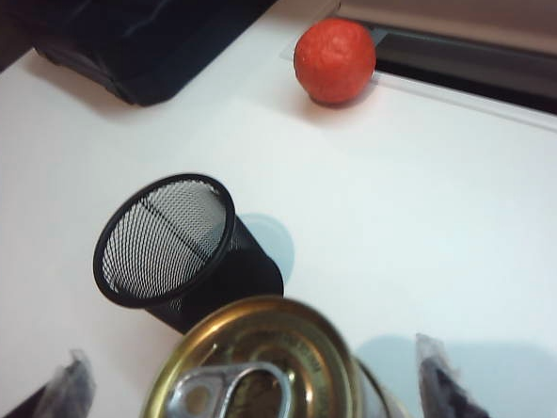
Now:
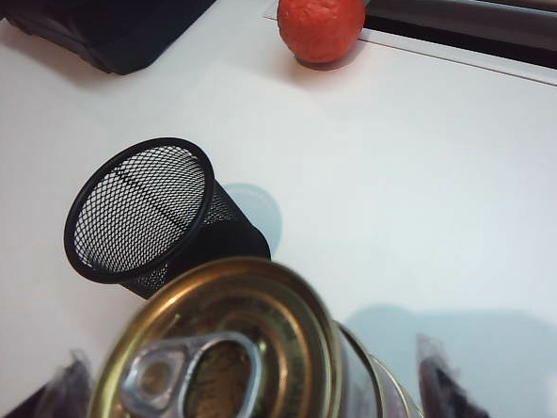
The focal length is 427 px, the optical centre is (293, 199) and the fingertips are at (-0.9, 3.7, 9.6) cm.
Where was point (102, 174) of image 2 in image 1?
[129, 204]
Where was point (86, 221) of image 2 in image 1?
[113, 249]
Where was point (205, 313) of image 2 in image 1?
[239, 345]
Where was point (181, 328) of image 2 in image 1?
[218, 356]
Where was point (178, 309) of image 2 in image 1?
[215, 340]
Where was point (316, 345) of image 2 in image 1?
[338, 376]
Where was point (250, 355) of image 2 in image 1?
[281, 384]
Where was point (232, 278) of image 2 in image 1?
[263, 314]
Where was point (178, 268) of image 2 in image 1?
[201, 296]
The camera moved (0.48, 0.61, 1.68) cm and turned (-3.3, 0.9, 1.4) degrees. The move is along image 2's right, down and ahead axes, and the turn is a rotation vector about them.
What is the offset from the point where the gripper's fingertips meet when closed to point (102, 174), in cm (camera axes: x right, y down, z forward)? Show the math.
Match in image 1: (129, 204)
Lens distortion: small
Corrected for the turn = (129, 204) rotated by (3.3, -0.9, -1.4) degrees = (121, 183)
Shift in x = 121 − 102 = 19 px
Pixels from centre = 121 − 293 = -172 px
Depth = (focal length × move right − pixels from centre × move ahead) / shift = (427 × 0.48 − (-172) × 1.68) / 19 = (204.96 − (-288.96)) / 19 = 493.92 / 19 = 26.0 cm
Right of the camera = (x − centre x) × depth / focal length = (102 − 293) × 26.0 / 427 = -11.6 cm
Down from the camera = (y − centre y) × depth / focal length = (174 − 199) × 26.0 / 427 = -1.5 cm
Offset = (right, down, depth) − fingertips = (-11.6, -1.5, 26.0) − (-0.9, 3.7, 9.6) = (-10.7, -5.2, 16.4) cm
Between the fingers? no
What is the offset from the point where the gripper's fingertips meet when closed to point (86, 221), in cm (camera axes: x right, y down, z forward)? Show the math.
Match in image 1: (113, 249)
Lens distortion: small
Corrected for the turn = (113, 249) rotated by (3.3, -0.9, -1.4) degrees = (107, 229)
Shift in x = 107 − 86 = 21 px
Pixels from centre = 107 − 293 = -186 px
Depth = (focal length × move right − pixels from centre × move ahead) / shift = (427 × 0.48 − (-186) × 1.68) / 21 = (204.96 − (-312.48)) / 21 = 517.44 / 21 = 24.6 cm
Right of the camera = (x − centre x) × depth / focal length = (86 − 293) × 24.6 / 427 = -11.9 cm
Down from the camera = (y − centre y) × depth / focal length = (221 − 199) × 24.6 / 427 = 1.3 cm
Offset = (right, down, depth) − fingertips = (-11.9, 1.3, 24.6) − (-0.9, 3.7, 9.6) = (-11.0, -2.4, 15.0) cm
Between the fingers? no
